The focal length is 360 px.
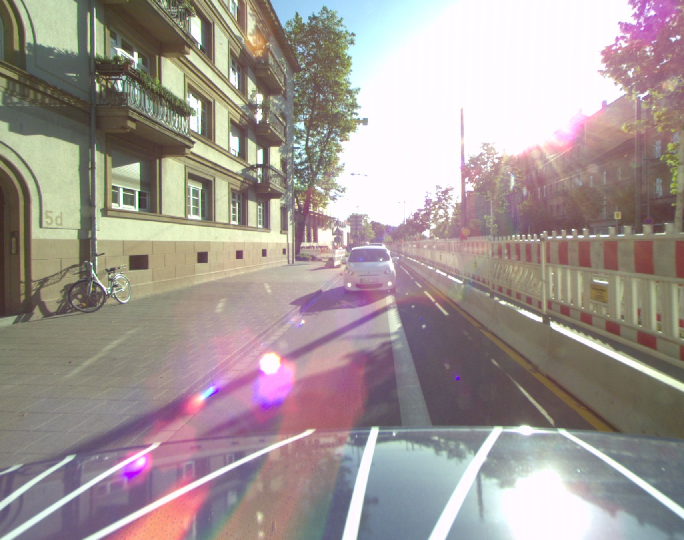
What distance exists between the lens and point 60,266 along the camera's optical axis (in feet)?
27.2

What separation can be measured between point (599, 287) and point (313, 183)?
31.4 m

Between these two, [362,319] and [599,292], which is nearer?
[599,292]

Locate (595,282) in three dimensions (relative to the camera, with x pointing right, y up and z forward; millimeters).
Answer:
(2302, -113, 3097)

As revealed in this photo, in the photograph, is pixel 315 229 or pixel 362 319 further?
pixel 315 229

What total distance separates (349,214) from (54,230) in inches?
1941

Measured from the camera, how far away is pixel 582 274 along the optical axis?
129 inches

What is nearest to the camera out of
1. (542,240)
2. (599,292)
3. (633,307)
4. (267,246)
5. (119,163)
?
(633,307)

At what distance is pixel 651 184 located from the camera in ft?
117

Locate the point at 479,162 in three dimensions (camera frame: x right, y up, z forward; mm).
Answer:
(5895, 4568, 14650)

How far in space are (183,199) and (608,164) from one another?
50940mm

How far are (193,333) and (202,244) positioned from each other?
304 inches

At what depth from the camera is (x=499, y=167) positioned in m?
15.3

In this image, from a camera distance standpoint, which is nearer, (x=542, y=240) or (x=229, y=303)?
(x=229, y=303)

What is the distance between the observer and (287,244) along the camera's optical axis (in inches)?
1015

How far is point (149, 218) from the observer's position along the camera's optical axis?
11.0 meters

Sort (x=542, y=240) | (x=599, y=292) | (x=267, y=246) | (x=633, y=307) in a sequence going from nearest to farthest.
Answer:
1. (x=633, y=307)
2. (x=599, y=292)
3. (x=267, y=246)
4. (x=542, y=240)

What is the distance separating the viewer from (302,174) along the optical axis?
1266 inches

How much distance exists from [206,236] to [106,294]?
218 inches

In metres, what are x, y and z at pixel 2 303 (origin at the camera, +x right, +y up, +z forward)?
(-6.20, -0.58, 7.41)

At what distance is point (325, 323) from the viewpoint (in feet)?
26.8

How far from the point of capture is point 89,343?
21.3ft

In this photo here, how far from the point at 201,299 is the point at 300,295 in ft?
9.32
